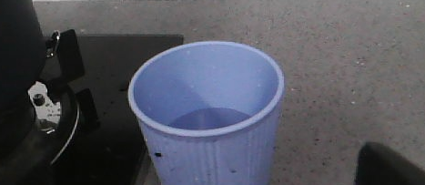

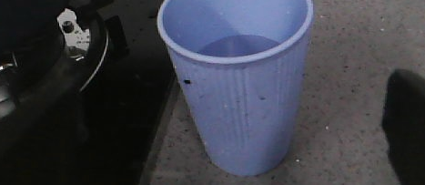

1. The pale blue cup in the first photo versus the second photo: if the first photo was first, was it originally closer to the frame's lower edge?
Yes
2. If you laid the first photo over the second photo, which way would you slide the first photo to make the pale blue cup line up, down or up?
Up
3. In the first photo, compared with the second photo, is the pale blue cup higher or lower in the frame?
Lower
